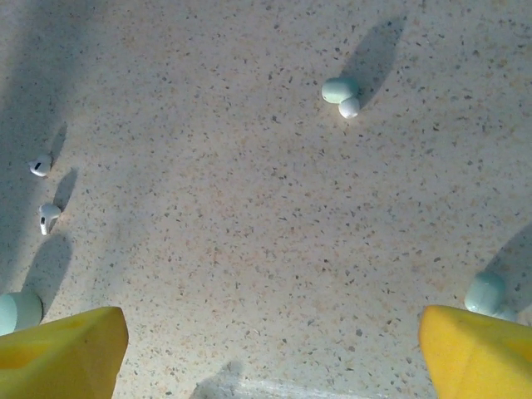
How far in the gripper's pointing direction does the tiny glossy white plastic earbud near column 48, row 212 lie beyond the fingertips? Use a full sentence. The approach depth from the fingertips to the tiny glossy white plastic earbud near column 48, row 212 is about 19 cm.
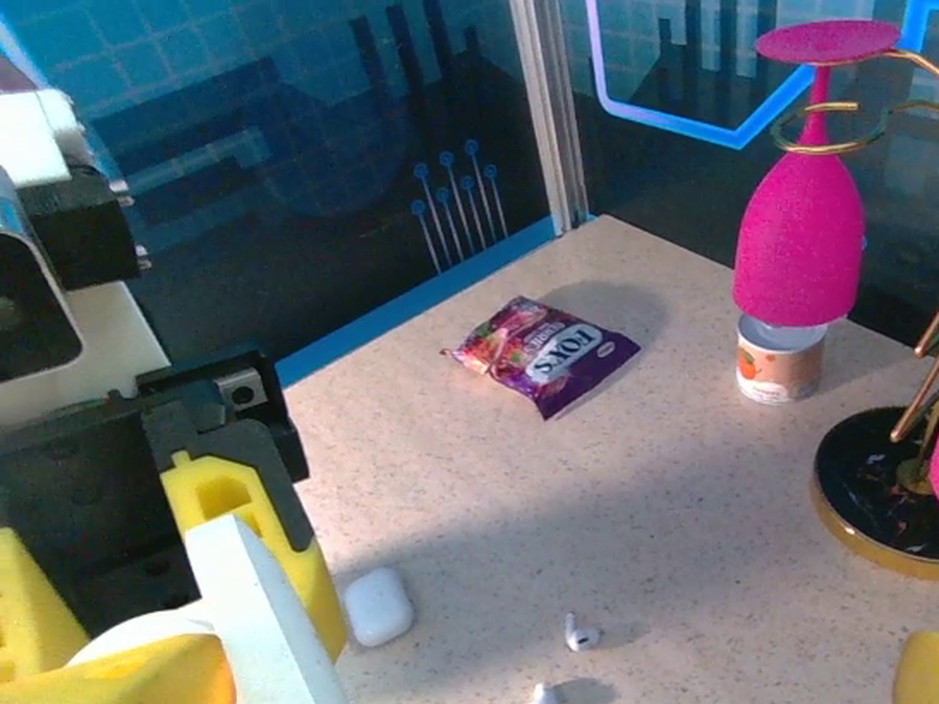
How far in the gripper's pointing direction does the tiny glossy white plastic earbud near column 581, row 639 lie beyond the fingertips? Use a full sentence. The approach depth from the fingertips to the tiny glossy white plastic earbud near column 581, row 639 is about 28 cm.
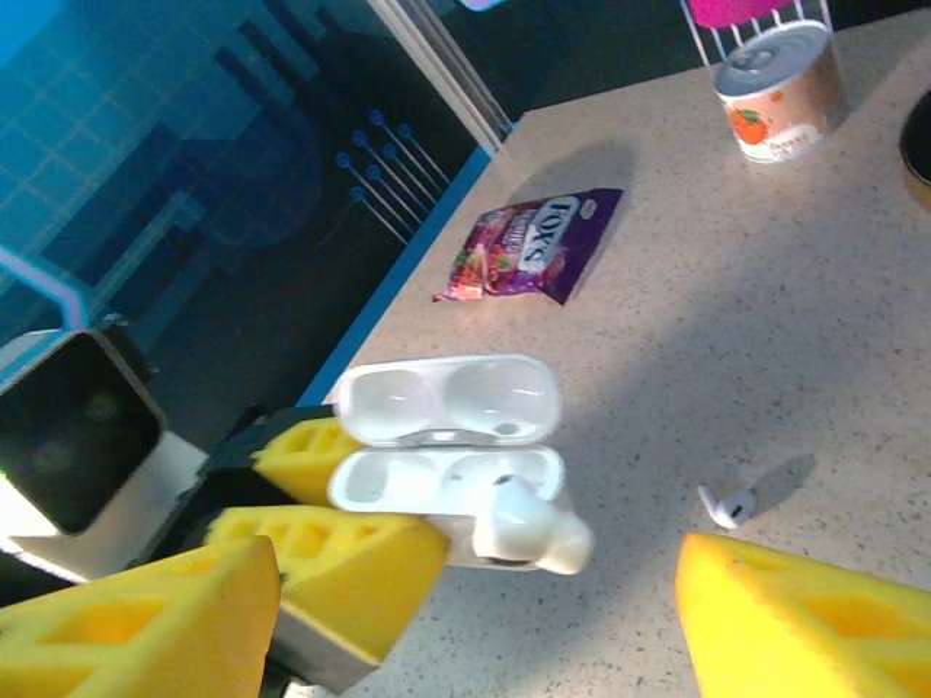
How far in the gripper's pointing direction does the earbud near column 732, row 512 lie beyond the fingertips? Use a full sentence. The approach depth from the fingertips to the earbud near column 732, row 512 is about 16 cm.
